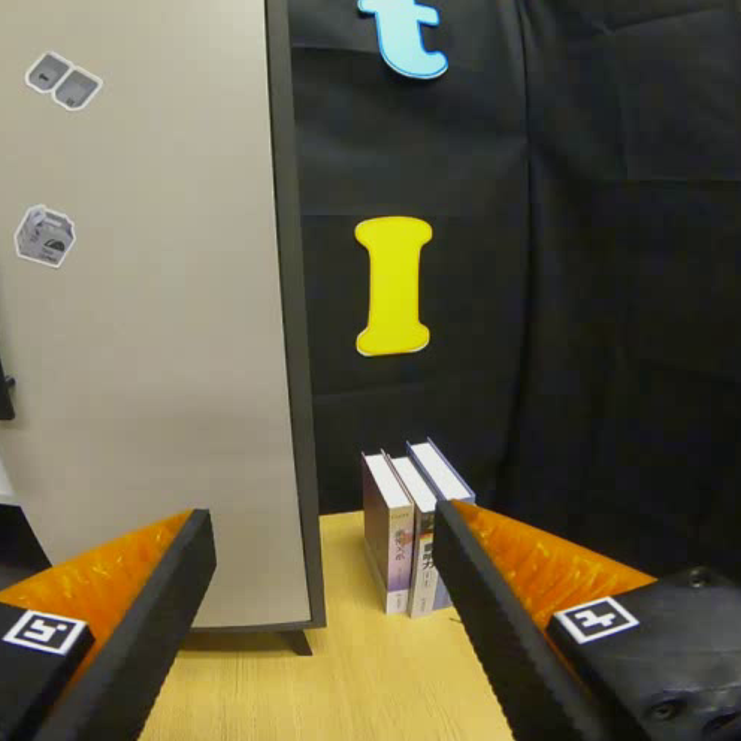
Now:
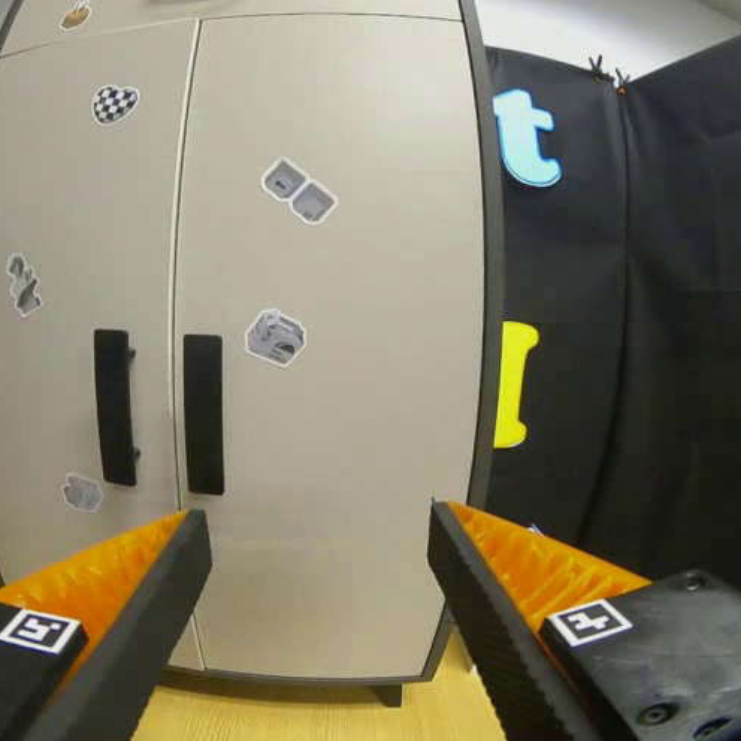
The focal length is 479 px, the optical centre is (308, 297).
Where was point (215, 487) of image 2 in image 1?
[14, 408]
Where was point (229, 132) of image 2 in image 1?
[5, 42]
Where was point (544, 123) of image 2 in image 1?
[428, 18]
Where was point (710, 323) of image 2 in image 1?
[622, 218]
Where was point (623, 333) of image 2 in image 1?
[530, 233]
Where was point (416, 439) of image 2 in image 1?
[216, 341]
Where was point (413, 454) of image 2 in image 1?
[218, 363]
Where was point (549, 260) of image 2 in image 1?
[437, 152]
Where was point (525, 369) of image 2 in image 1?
[420, 266]
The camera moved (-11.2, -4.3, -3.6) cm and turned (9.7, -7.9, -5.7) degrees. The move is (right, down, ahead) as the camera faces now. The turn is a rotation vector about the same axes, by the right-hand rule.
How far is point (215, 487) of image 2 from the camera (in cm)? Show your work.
Same point in image 1: (14, 408)
Lens distortion: too large to triangulate
Depth by eye ≈ 33.8 cm
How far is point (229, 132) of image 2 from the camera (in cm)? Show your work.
Same point in image 1: (5, 42)
Lens distortion: too large to triangulate
Depth by eye ≈ 37.4 cm
